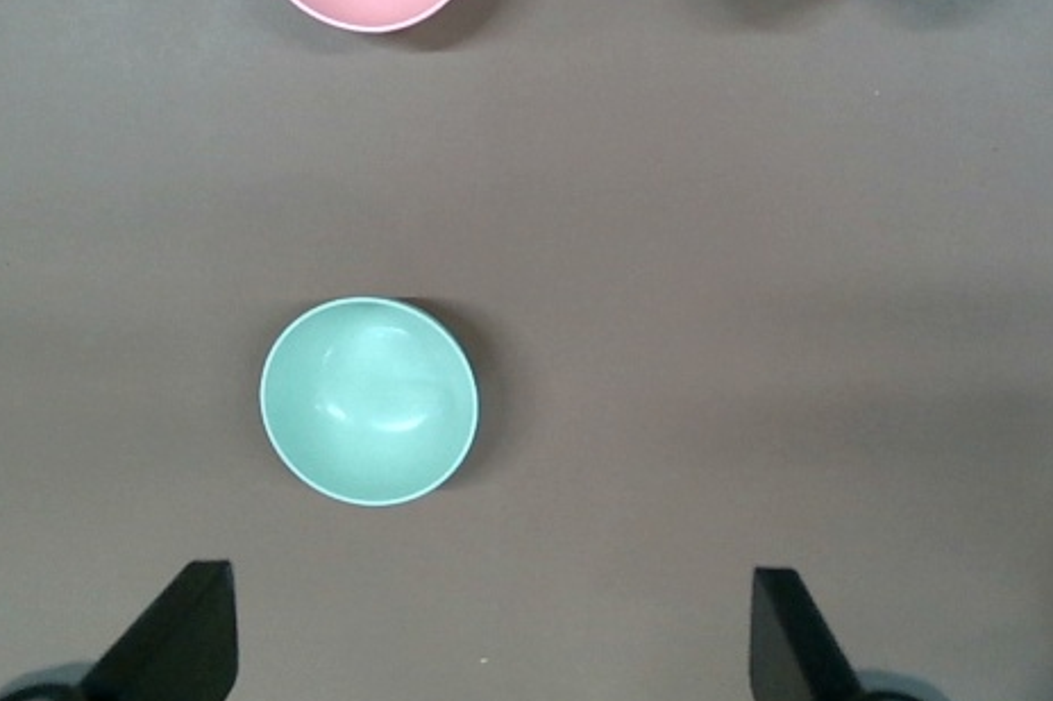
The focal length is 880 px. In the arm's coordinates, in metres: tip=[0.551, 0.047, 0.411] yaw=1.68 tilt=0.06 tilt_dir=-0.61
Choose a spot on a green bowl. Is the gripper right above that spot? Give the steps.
Green bowl: at (368, 389)
Spot straight below the gripper: (563, 254)
Offset right in the picture ≈ -0.132 m
Offset up in the picture ≈ -0.089 m
Picture right, in the arm's axes = (cos(yaw), sin(yaw)) = (cos(1.68), sin(1.68)) = (-0.109, 0.994)
Picture up, in the arm's axes = (-sin(yaw), cos(yaw)) = (-0.994, -0.109)
Move = offset right × picture right + offset up × picture up = -0.132 × (-0.109, 0.994) + (-0.089) × (-0.994, -0.109) = (0.103, -0.122) m
New position = tip + move = (0.551, 0.047) + (0.103, -0.122) = (0.654, -0.075) m
Length of the move = √(0.103² + (-0.122)²) = 0.160 m
Lined up (within 0.02 m)? 0.160 ≥ 0.02, so no
